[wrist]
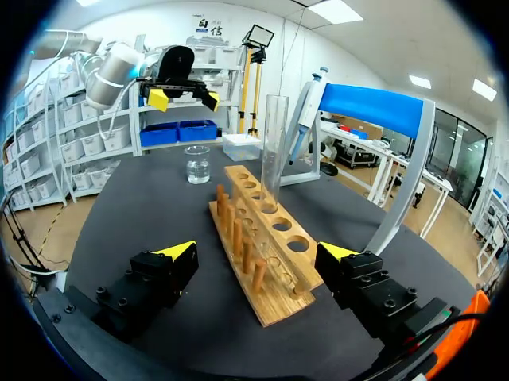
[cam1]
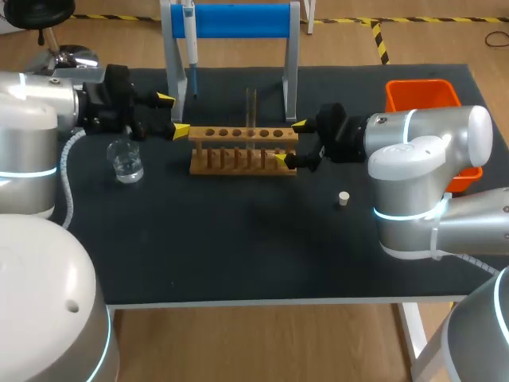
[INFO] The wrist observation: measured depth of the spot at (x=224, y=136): 0.60 m
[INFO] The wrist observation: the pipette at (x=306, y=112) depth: 0.30 m
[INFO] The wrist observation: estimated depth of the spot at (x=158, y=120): 1.83 m
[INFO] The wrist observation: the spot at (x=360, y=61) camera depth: 2.71 m
